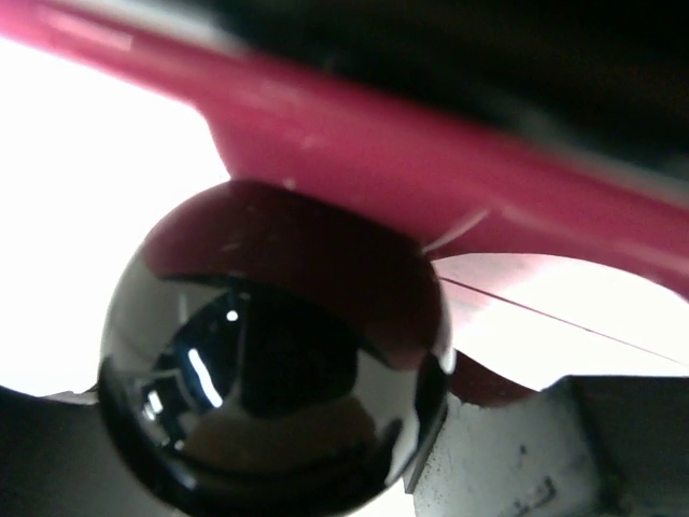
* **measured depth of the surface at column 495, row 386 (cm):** 8
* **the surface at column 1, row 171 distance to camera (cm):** 20
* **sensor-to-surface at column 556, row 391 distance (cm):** 4
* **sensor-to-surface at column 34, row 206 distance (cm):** 20
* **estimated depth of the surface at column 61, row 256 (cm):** 20
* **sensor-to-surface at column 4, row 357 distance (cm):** 20
